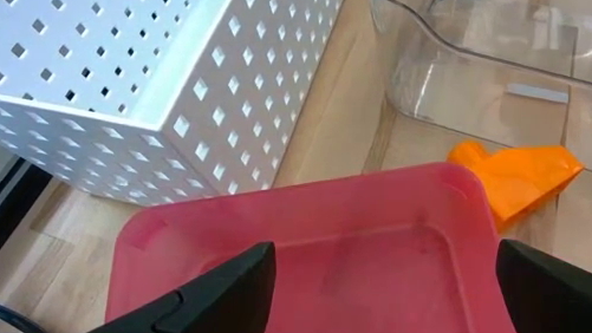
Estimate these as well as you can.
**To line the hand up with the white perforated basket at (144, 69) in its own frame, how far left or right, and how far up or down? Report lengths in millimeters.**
left 184, up 42

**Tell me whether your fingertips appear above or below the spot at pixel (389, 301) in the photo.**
above

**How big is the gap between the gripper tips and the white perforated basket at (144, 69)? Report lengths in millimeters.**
299

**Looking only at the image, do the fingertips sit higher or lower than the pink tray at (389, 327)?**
higher

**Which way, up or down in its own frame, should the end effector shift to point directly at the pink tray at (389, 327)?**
down

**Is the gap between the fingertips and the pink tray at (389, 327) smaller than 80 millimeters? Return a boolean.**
false

